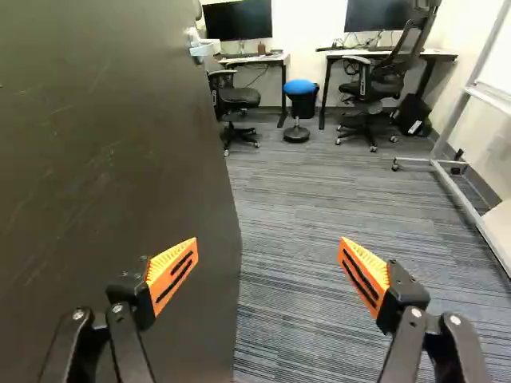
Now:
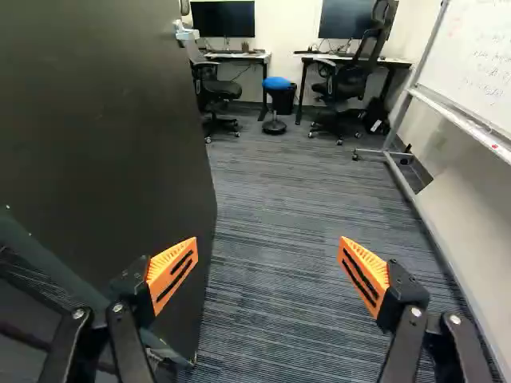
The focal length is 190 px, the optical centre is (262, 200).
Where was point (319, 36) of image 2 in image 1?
[346, 30]
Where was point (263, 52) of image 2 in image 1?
[282, 52]
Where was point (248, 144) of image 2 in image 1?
[269, 155]
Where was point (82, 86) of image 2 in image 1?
out of view
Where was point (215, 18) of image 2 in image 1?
[229, 20]
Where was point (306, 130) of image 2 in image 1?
[332, 136]
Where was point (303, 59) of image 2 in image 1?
[327, 57]
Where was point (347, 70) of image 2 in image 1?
[384, 67]
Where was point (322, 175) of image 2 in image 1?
[358, 191]
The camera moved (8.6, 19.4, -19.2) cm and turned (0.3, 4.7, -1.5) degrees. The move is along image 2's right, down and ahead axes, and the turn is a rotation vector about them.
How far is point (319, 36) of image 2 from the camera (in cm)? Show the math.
Same point in image 1: (346, 30)
Lens distortion: small
Corrected for the turn = (346, 30) rotated by (-0.3, -4.7, 1.5) degrees = (332, 39)
Shift in x = 332 - 319 = 13 px
Pixels from centre = 332 - 262 = 70 px
Depth = (focal length × move right - pixels from centre × move ahead) / shift = (190 × 8.6 - 70 × (-19.2)) / 13 = (1634 - (-1344)) / 13 = 2978 / 13 = 229.1 cm
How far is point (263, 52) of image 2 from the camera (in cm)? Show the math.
Same point in image 1: (282, 52)
Lens distortion: small
Corrected for the turn = (282, 52) rotated by (-0.3, -4.7, 1.5) degrees = (270, 55)
Shift in x = 270 - 263 = 7 px, too small to triangulate
Estimated depth ≈ 261.9 cm
